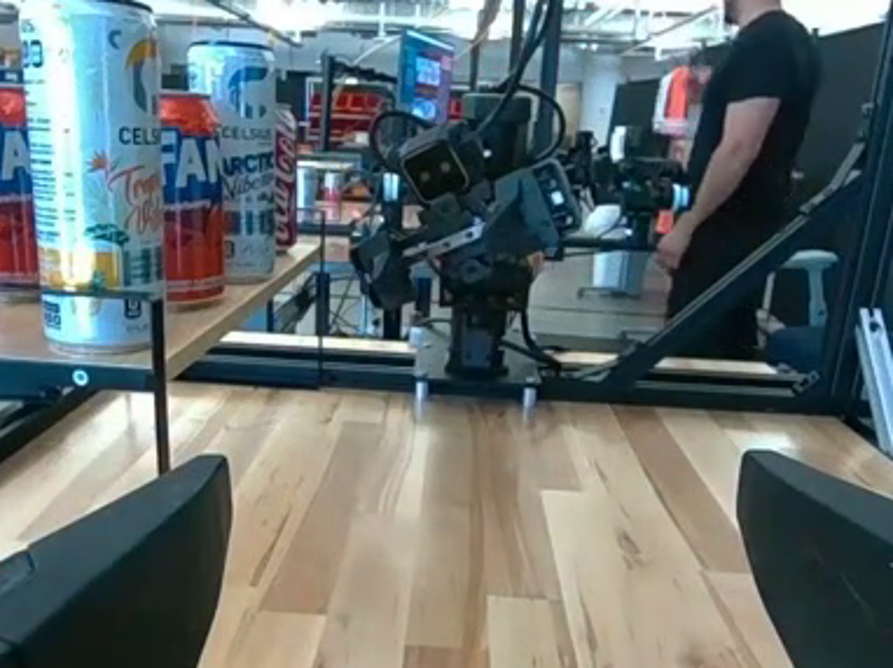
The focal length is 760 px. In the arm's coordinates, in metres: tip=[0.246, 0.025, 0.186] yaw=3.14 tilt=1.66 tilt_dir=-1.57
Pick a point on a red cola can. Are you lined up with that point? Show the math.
Red cola can: at (185, 113)
Spot straight below the gripper: below the picture
Offset right in the picture ≈ -0.141 m
Offset up in the picture ≈ 0.339 m
Picture right, in the arm's axes = (cos(yaw), sin(yaw)) = (cos(3.14), sin(3.14)) = (-1.000, 0.002)
Picture up, in the arm's axes = (-sin(yaw), cos(yaw)) = (-0.002, -1.000)
Move = offset right × picture right + offset up × picture up = -0.141 × (-1.000, 0.002) + 0.339 × (-0.002, -1.000) = (0.140, -0.339) m
New position = tip + move = (0.246, 0.025) + (0.140, -0.339) = (0.386, -0.314) m
Distance to move = √(0.140² + (-0.339)²) = 0.367 m
Lined up (within 0.02 m)? 0.367 ≥ 0.02, so no
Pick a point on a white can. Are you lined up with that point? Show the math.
White can: at (92, 82)
Spot straight below the gripper: below the picture
Offset right in the picture ≈ -0.152 m
Offset up in the picture ≈ 0.243 m
Picture right, in the arm's axes = (cos(yaw), sin(yaw)) = (cos(3.14), sin(3.14)) = (-1.000, 0.002)
Picture up, in the arm's axes = (-sin(yaw), cos(yaw)) = (-0.002, -1.000)
Move = offset right × picture right + offset up × picture up = -0.152 × (-1.000, 0.002) + 0.243 × (-0.002, -1.000) = (0.152, -0.243) m
New position = tip + move = (0.246, 0.025) + (0.152, -0.243) = (0.398, -0.218) m
Distance to move = √(0.152² + (-0.243)²) = 0.287 m
Lined up (within 0.02 m)? 0.287 ≥ 0.02, so no
